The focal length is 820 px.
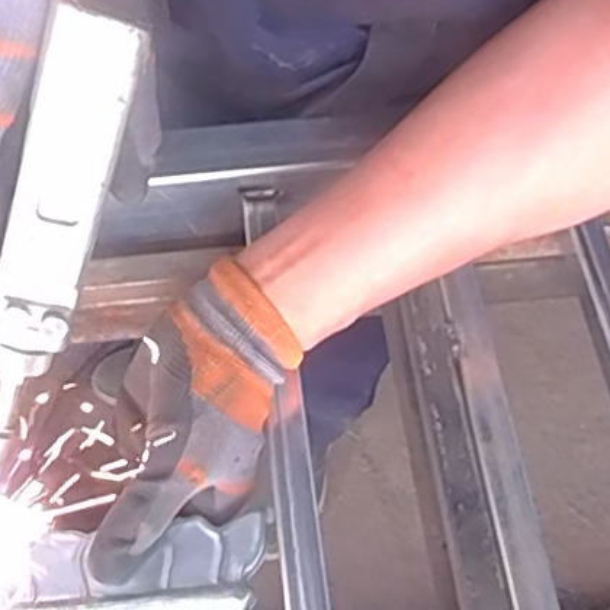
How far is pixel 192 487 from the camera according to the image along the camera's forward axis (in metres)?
0.365

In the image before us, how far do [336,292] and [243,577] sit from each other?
139mm

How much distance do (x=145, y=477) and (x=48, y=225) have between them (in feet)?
0.395

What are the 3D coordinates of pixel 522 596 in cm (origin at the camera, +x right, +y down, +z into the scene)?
(9.7, 13.1, 36.8)

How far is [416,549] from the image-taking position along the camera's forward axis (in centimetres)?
123.3

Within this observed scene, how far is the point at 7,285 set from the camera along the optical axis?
31.1 cm

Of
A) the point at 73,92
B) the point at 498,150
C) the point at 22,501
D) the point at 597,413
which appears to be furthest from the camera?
the point at 597,413

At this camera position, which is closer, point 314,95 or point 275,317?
point 275,317

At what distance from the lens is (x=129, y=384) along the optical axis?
16.99 inches

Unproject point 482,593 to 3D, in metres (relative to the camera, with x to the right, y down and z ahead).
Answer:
(0.080, 0.130, 0.368)

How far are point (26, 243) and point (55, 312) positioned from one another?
31 millimetres

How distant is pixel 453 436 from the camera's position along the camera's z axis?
40.5cm

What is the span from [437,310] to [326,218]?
9.5cm

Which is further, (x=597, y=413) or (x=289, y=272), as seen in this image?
(x=597, y=413)

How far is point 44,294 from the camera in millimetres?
315

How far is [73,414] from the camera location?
42.4 cm

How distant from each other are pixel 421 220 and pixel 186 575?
0.196 meters

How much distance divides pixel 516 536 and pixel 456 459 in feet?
0.146

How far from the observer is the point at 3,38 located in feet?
0.974

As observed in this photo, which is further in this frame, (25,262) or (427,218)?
(427,218)

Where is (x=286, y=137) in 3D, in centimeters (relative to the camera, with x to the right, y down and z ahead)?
(-1.1, -9.6, 47.3)

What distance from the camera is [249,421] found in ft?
1.255

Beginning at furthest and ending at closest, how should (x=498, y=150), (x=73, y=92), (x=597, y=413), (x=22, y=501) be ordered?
(x=597, y=413)
(x=22, y=501)
(x=498, y=150)
(x=73, y=92)
